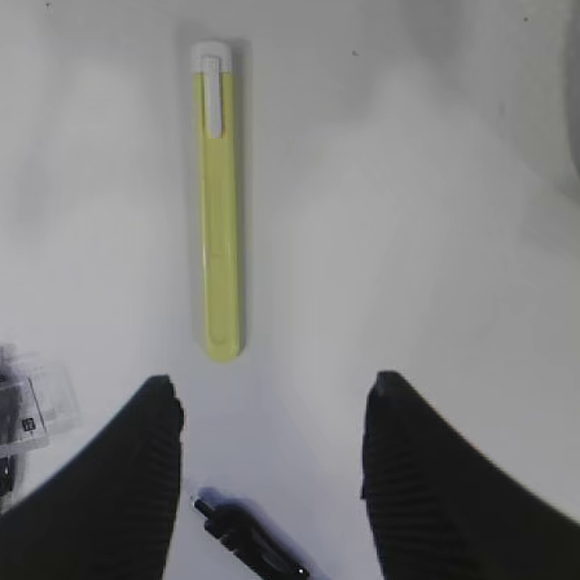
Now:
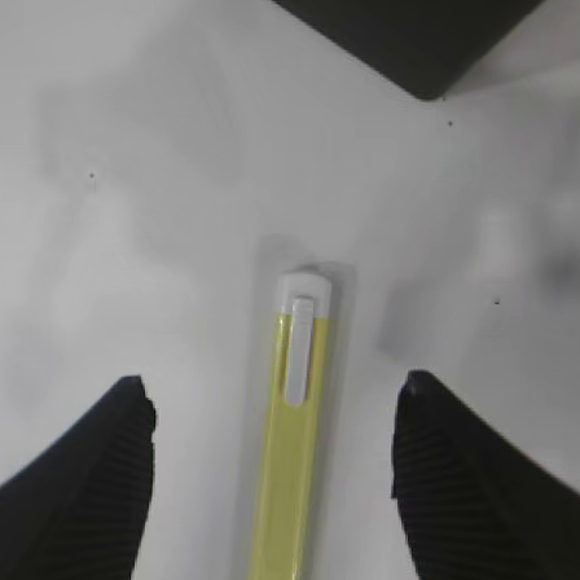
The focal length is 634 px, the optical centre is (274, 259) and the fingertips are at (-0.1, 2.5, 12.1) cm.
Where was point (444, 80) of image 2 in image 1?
out of view
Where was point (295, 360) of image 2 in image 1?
[211, 104]
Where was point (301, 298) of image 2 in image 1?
[208, 57]
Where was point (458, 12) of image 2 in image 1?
out of view
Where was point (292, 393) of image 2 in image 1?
[213, 127]
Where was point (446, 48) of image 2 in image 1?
out of view
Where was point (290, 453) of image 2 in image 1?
[218, 174]
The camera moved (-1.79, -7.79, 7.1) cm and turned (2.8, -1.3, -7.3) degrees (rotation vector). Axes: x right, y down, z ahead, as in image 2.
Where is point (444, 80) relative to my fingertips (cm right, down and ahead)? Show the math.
Match in image 1: out of view, so can't triangulate
Estimated depth ≈ 15.8 cm
Right of the camera = (x - centre x) · depth / focal length = (444 - 274) · 15.8 / 634 = 4.2 cm
Down from the camera = (y - centre y) · depth / focal length = (80 - 259) · 15.8 / 634 = -4.5 cm
From the fingertips = (right, down, depth) - fingertips = (4.2, -4.5, 15.8) - (-0.1, 2.5, 12.1) = (4.3, -7.0, 3.7) cm
Would the fingertips close on that exact spot? no
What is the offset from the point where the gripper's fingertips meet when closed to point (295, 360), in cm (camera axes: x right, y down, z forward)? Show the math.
Match in image 1: (211, 104)
Lens distortion: small
With the camera's turn undone = (211, 104) rotated by (-2.8, 1.3, 7.3) degrees = (244, 131)
Parallax in y = 131 - 360 = -229 px
Pixels from centre = 131 - 259 = -128 px
Depth = (focal length · move down - pixels from centre · move ahead) / parallax = (634 · (-7.79) - (-128) · 7.1) / (-229) = (-4938.86 - (-908.8)) / (-229) = -4030.06 / (-229) = 17.6 cm
Right of the camera = (x - centre x) · depth / focal length = (295 - 274) · 17.6 / 634 = 0.6 cm
Down from the camera = (y - centre y) · depth / focal length = (360 - 259) · 17.6 / 634 = 2.8 cm
From the fingertips = (right, down, depth) - fingertips = (0.6, 2.8, 17.6) - (-0.1, 2.5, 12.1) = (0.7, 0.3, 5.5) cm
Would the fingertips close on that exact spot? no
